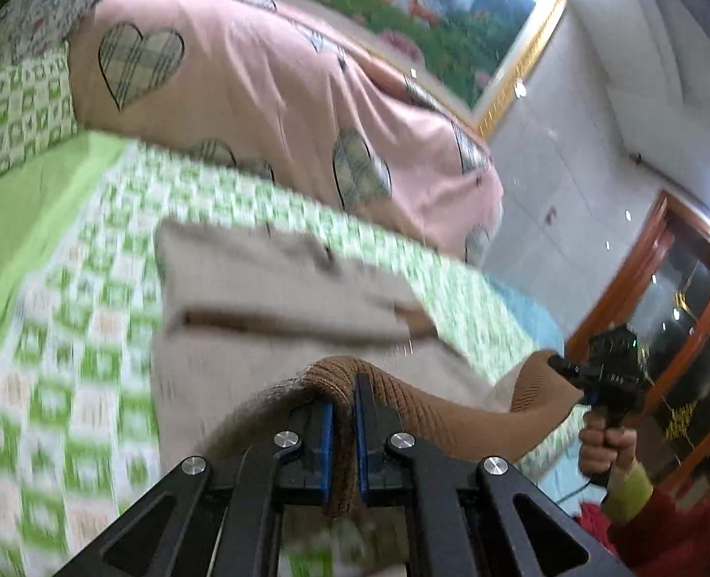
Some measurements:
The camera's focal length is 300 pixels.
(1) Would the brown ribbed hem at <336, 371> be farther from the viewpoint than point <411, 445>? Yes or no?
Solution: Yes.
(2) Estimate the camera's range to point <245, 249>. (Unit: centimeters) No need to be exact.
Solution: 46 centimeters.
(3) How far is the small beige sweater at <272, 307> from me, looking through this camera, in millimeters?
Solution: 397 millimeters.
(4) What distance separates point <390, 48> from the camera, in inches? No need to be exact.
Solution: 30 inches.
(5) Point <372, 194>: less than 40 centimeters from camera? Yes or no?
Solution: No.
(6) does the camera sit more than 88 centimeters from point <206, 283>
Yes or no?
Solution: No.
